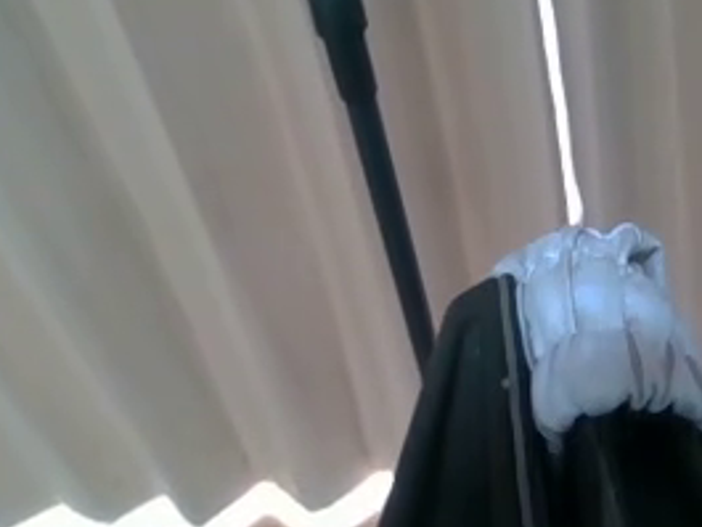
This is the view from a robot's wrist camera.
Query: Give me the range from the camera to the point at (676, 115). In inches, please. A rough figure will do.
Result: 33
Query: How far back from the lens is the point at (600, 160) (inches)? A rough figure will do.
Result: 34
Query: How far does the point at (271, 356) lie from the point of view of this shot (inches)? A rough figure will do.
Result: 43
Query: Find the depth of the point at (581, 197). In inches, please. A rough figure will do.
Result: 35
Query: Need depth of the point at (64, 59) from the camera. In inches, please. A rough figure will do.
Result: 36
Query: Quick one: depth of the point at (221, 152) (inches)? A rough figure will do.
Result: 37
Query: Say the depth of the point at (541, 48). In inches, please. A rough figure will do.
Result: 32
Query: Say how far the point at (221, 152) is from the point at (541, 48). In inches, please. A rough figure will do.
Result: 14
